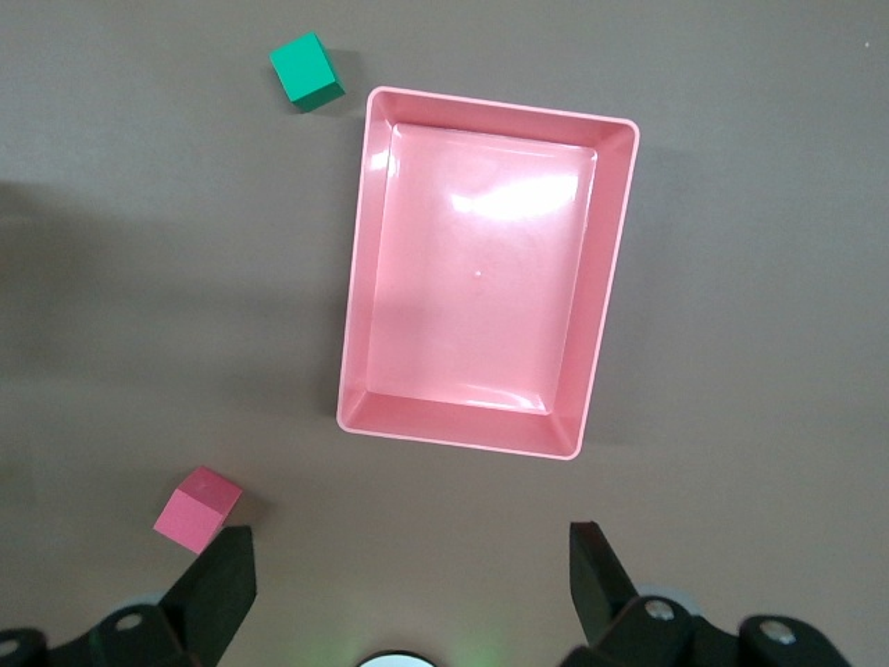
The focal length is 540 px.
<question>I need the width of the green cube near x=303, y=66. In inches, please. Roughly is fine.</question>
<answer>2</answer>
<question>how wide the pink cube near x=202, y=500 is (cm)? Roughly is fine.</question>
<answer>6</answer>
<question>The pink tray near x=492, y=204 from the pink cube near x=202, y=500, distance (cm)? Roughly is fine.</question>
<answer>46</answer>
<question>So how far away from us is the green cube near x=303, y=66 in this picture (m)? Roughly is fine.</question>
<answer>0.51</answer>
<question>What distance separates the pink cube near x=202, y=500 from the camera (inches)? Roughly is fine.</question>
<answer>24</answer>
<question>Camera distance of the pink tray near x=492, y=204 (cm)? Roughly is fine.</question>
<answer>58</answer>
